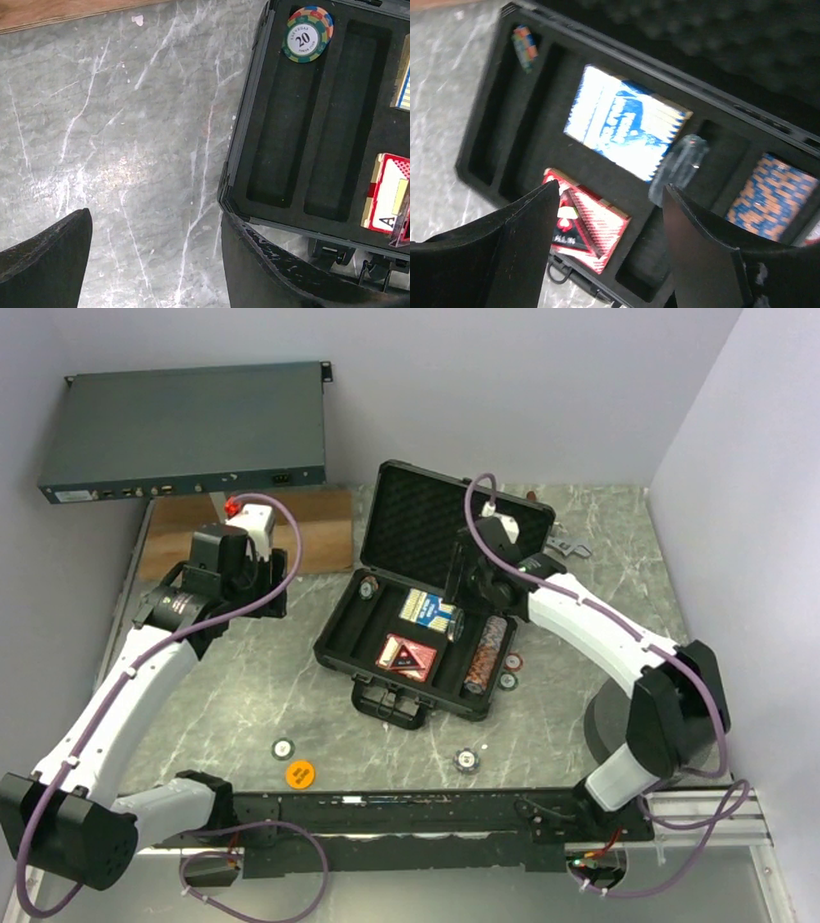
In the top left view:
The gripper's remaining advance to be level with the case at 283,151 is 6 in.
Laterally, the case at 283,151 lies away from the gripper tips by 4 in right.
